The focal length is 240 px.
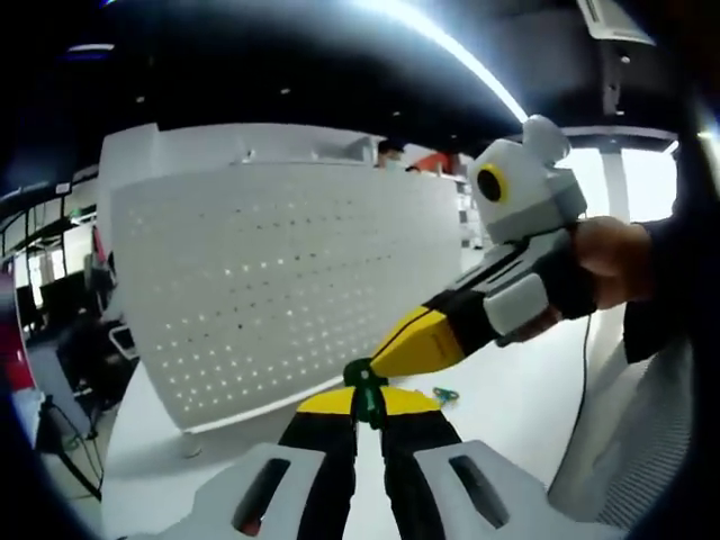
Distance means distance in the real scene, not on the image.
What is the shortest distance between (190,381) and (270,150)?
9.185ft

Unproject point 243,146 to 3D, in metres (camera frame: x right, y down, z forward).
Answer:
(-1.377, -1.460, 2.184)

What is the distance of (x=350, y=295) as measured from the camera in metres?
0.402

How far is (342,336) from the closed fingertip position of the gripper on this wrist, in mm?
283

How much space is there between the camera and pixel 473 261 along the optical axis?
1.346 m

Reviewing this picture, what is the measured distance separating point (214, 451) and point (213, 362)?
0.137 m

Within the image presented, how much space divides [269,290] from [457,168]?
495.9 centimetres

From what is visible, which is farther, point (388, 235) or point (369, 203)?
point (388, 235)

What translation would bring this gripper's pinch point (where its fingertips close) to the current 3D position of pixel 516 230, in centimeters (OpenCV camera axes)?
(10.3, -8.0, 0.8)

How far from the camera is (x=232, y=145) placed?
6.916ft

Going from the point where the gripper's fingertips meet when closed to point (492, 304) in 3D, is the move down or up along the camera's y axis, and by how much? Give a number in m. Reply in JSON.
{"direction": "up", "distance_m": 0.037}

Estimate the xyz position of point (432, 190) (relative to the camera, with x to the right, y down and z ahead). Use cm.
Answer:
(15.6, -19.4, 51.0)

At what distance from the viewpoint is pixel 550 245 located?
95 mm

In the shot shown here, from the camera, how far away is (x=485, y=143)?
3.892 m

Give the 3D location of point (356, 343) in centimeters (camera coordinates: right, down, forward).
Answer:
(-1.5, 12.3, 41.9)

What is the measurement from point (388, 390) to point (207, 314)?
276mm

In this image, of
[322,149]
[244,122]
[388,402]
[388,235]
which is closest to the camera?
[388,402]

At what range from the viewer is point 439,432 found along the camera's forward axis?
0.062 meters

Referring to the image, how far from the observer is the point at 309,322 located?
360mm

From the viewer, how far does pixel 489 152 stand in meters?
0.122

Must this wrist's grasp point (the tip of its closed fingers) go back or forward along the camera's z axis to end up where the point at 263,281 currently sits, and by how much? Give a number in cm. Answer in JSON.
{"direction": "forward", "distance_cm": 18.7}

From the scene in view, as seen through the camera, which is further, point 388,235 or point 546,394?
point 388,235

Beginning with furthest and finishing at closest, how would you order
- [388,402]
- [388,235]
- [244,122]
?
1. [244,122]
2. [388,235]
3. [388,402]

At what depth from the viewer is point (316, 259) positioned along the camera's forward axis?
35.8 centimetres

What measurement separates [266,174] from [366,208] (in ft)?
0.591

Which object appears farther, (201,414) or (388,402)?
(201,414)

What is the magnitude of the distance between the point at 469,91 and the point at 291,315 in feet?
11.712
